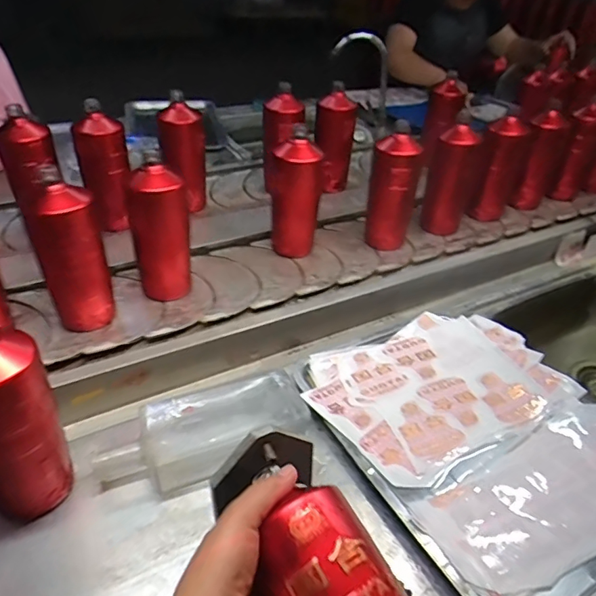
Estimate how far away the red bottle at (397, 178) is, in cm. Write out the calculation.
Edges: (401, 119), (385, 251)
Physical span ≈ 23.0 cm
Apparent span = sqrt((401 - 385)^2 + (251 - 119)^2) = 133 px
Focal length ≈ 480 px
Depth = focal length * physical span / apparent span = 480 * 23.0 / 133 = 83.0 cm
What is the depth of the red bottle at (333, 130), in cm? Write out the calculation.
Edges: (338, 81), (330, 193)
Physical span ≈ 23.2 cm
Apparent span = sqrt((338 - 330)^2 + (193 - 81)^2) = 112 px
Depth = focal length * physical span / apparent span = 480 * 23.2 / 112 = 99.4 cm
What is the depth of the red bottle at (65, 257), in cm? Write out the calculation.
Edges: (47, 164), (88, 332)
Physical span ≈ 21.9 cm
Apparent span = sqrt((88 - 47)^2 + (332 - 164)^2) = 173 px
Depth = focal length * physical span / apparent span = 480 * 21.9 / 173 = 60.8 cm
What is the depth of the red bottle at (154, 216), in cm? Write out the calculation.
Edges: (149, 151), (171, 301)
Physical span ≈ 21.6 cm
Apparent span = sqrt((171 - 149)^2 + (301 - 151)^2) = 152 px
Depth = focal length * physical span / apparent span = 480 * 21.6 / 152 = 68.2 cm
